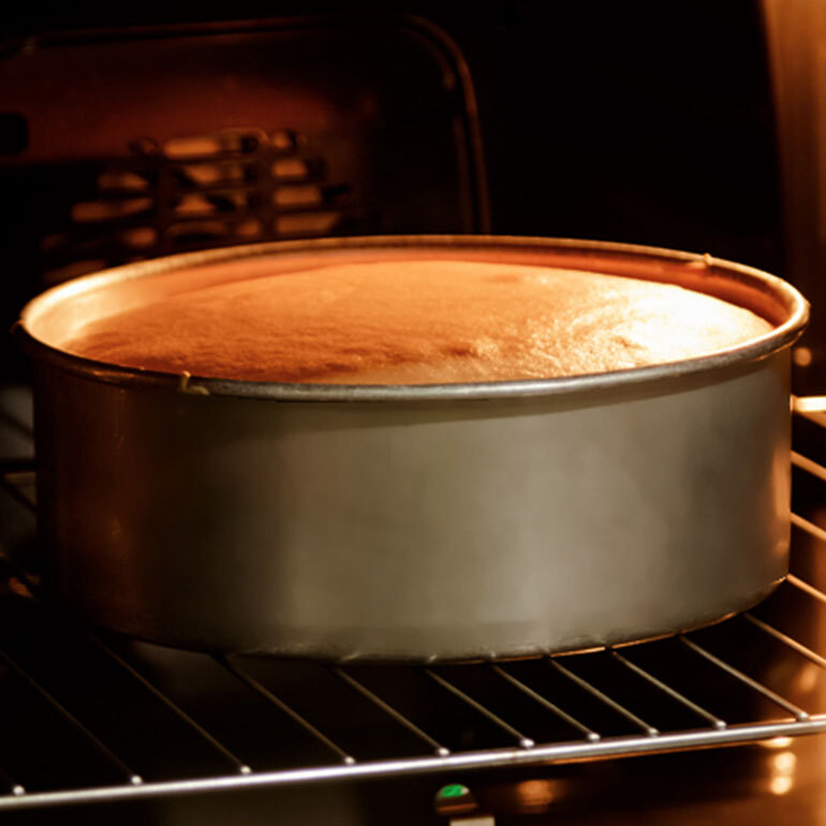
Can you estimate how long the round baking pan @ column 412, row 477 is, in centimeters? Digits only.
18.5
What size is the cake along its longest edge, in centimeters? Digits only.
20.3
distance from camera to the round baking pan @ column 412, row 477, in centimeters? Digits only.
49.4
